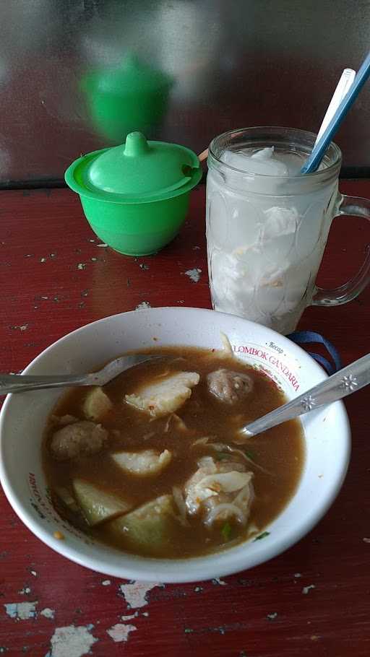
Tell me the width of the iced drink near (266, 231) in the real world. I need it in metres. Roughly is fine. 0.08 metres
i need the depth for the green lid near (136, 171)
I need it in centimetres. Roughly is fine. 63 centimetres
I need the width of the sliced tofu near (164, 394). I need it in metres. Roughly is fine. 0.02 metres
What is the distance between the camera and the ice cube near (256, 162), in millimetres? 536 millimetres
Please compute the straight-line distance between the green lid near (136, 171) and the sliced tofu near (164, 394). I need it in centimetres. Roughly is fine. 20 centimetres
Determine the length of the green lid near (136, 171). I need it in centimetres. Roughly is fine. 10 centimetres
